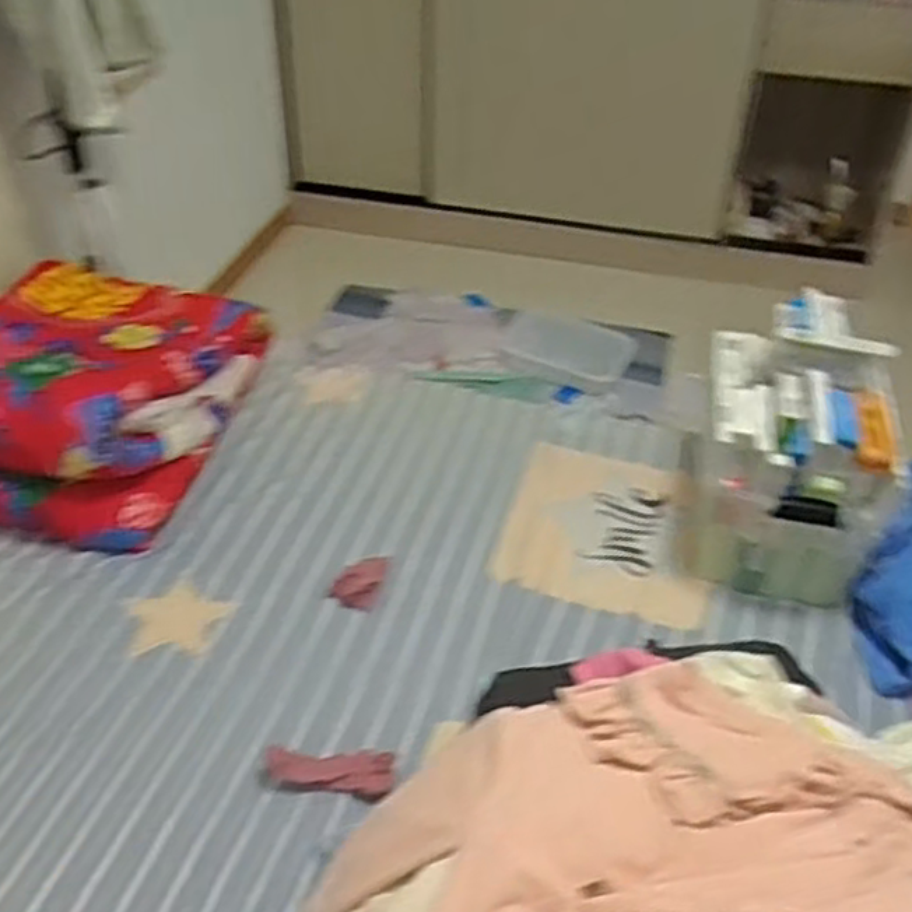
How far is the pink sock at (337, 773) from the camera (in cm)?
116.7
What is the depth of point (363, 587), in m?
1.411
